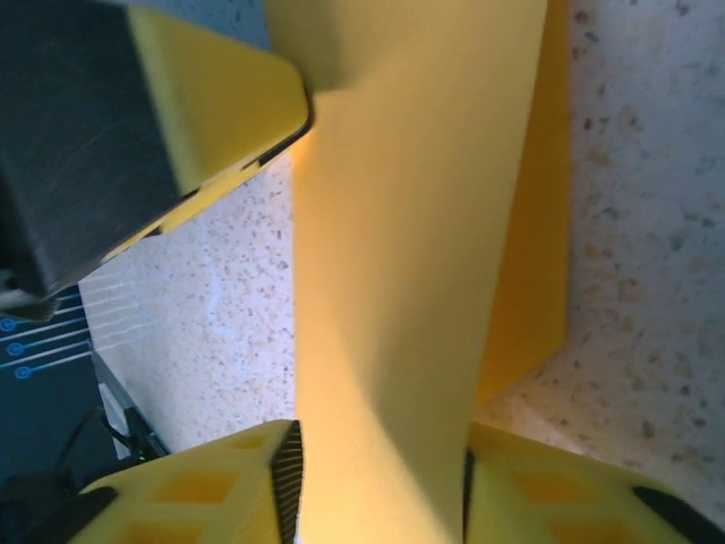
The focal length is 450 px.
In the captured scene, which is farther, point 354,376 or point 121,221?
point 354,376

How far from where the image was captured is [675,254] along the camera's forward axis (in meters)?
0.073

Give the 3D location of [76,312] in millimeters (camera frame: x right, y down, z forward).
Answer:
(-417, 52, 637)

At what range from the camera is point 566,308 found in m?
0.090

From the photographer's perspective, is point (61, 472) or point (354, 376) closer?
point (354, 376)

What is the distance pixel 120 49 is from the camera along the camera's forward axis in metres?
0.081

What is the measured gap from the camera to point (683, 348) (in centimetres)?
7.6

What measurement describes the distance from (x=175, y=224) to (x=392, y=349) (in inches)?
3.26

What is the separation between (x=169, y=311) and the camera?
0.992 ft

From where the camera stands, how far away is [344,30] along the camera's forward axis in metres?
0.112

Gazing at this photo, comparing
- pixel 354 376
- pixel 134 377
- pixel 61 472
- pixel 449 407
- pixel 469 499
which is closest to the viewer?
pixel 469 499

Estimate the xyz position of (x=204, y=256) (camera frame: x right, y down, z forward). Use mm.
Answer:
(-83, -10, 230)

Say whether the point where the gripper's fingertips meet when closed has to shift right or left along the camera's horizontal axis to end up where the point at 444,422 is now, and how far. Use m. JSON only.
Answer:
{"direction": "right", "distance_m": 0.018}

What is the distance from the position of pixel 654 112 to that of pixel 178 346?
30.3cm

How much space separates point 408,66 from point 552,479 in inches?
3.40

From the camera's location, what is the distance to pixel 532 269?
3.49 inches

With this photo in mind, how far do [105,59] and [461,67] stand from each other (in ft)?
0.223

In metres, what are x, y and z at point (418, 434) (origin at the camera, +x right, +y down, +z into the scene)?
(0.014, 0.041, 0.115)

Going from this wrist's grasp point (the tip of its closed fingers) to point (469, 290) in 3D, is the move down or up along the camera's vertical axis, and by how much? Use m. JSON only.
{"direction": "up", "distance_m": 0.031}

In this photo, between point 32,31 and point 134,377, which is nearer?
point 32,31

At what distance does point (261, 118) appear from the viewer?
10.1 cm

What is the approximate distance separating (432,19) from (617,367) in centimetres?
8.0

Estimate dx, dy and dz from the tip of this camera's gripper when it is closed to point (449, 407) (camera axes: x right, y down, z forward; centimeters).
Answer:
(1.9, -0.4, 1.2)

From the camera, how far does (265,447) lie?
0.076 m

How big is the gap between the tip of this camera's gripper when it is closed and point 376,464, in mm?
50

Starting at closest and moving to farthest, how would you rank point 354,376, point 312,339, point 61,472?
point 354,376 < point 312,339 < point 61,472
